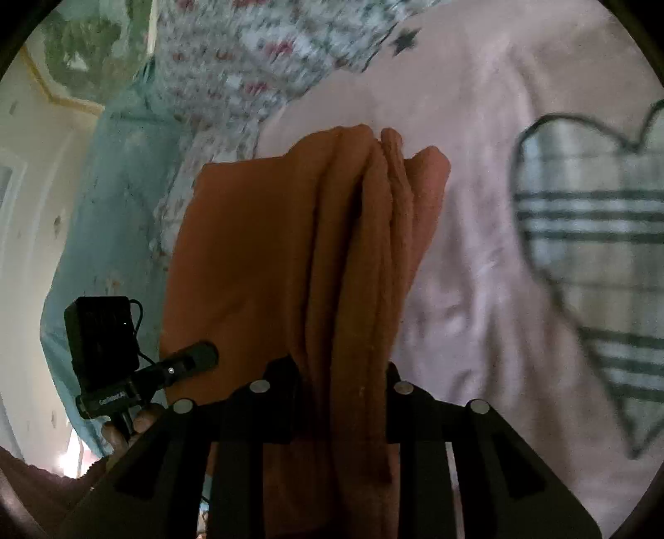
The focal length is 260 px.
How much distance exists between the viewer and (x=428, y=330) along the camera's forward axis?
0.495 feet

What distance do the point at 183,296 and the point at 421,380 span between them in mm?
186

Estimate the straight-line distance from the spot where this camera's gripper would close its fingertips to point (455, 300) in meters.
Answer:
0.081

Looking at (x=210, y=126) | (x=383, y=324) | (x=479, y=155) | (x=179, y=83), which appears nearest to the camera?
(x=383, y=324)

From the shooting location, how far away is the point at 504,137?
12.4 centimetres

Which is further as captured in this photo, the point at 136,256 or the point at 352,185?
the point at 136,256

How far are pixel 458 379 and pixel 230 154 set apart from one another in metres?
0.573

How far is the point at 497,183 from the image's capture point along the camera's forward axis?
5.23 inches

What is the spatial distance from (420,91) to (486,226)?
13.3 cm

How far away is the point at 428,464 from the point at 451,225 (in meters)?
0.147

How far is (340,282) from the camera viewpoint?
0.092 metres

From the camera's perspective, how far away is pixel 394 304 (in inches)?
3.33

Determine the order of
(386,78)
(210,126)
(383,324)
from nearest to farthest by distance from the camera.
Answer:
(383,324) < (386,78) < (210,126)

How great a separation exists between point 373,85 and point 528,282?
0.238m

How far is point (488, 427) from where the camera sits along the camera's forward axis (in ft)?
0.184

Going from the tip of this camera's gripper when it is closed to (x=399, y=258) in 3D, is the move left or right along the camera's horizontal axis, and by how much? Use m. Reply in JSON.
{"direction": "right", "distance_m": 0.024}

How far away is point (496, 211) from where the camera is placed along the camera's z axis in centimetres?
13.3

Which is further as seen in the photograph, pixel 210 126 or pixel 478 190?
pixel 210 126

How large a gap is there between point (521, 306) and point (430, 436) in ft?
0.331

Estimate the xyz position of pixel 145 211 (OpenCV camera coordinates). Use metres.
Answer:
(-0.488, -0.163, 0.537)

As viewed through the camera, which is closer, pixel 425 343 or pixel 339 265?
pixel 339 265

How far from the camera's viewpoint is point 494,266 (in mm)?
131

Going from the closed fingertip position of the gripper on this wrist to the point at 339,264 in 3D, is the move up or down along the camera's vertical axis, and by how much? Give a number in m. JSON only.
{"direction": "up", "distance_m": 0.040}

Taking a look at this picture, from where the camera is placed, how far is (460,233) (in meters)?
0.151

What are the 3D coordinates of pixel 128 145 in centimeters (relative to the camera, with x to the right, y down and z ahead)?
(-52.5, -33.3, 44.9)

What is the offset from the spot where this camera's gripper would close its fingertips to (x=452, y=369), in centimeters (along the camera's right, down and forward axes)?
(7.3, 2.2, 0.5)

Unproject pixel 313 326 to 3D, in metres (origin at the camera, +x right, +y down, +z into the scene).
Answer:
(-0.006, 0.020, 0.093)
